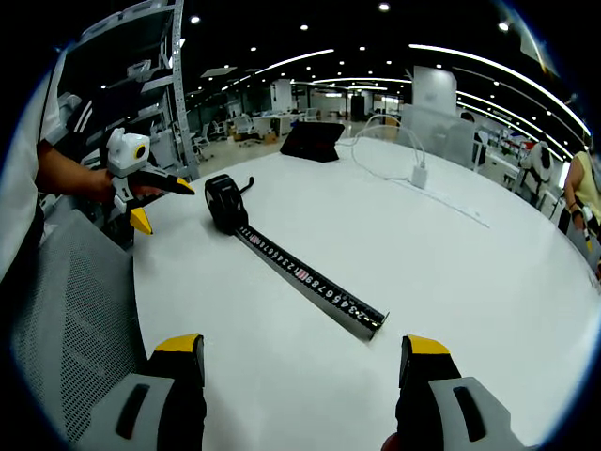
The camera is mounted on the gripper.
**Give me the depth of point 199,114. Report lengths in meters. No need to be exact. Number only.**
4.3

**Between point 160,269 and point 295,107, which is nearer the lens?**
point 160,269

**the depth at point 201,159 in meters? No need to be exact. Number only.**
3.3

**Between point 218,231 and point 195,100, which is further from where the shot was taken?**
point 195,100

